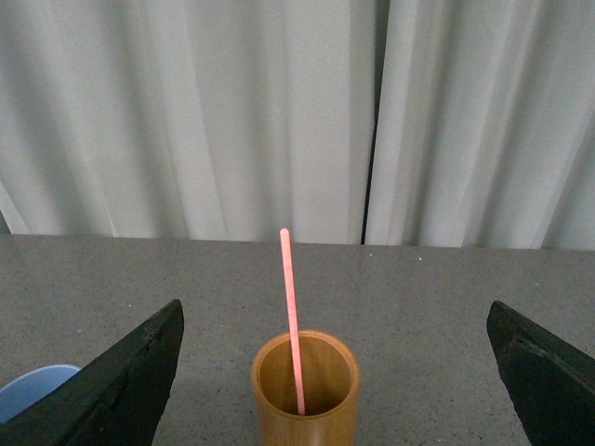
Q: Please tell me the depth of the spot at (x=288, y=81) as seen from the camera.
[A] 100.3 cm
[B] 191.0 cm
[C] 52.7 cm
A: C
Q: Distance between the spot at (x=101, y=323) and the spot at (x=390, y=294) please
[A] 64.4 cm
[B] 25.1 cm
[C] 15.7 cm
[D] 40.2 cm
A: D
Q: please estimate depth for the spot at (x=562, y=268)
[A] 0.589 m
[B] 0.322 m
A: A
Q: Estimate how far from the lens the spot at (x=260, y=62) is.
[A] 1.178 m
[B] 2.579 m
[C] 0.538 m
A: C
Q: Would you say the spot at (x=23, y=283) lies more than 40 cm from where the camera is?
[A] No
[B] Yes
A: B
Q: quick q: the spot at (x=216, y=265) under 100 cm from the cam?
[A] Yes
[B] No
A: A
